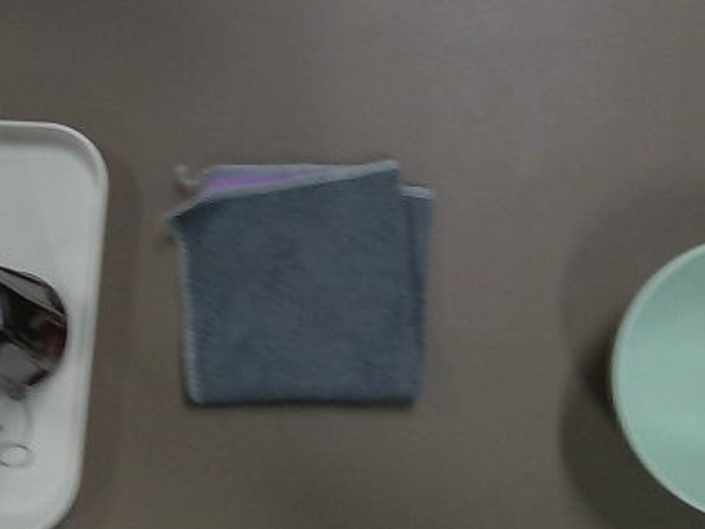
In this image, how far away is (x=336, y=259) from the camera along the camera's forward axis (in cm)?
43.9

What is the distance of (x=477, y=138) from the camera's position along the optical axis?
461mm

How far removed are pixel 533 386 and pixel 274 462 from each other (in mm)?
142

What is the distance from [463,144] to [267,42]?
12.2 cm

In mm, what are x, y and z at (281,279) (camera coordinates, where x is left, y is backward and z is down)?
(37, -437, 8)

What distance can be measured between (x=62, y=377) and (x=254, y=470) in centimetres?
11.3

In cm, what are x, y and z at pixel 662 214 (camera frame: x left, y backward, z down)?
(-16.6, -45.8, -2.7)

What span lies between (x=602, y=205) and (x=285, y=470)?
0.723 feet

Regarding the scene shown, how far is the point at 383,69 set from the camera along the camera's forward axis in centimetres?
46.5

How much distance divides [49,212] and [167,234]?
0.07m

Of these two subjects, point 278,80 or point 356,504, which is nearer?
point 356,504

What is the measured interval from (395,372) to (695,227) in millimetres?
180

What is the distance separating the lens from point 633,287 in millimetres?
453

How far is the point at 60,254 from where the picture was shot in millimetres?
445

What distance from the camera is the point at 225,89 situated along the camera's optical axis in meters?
0.46

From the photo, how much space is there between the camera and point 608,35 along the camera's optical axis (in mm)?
471

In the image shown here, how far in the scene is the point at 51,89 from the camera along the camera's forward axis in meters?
0.46

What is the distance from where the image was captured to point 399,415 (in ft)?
1.44

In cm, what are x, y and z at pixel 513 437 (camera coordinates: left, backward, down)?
(-8.4, -43.9, 9.0)

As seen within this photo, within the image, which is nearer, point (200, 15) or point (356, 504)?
point (356, 504)
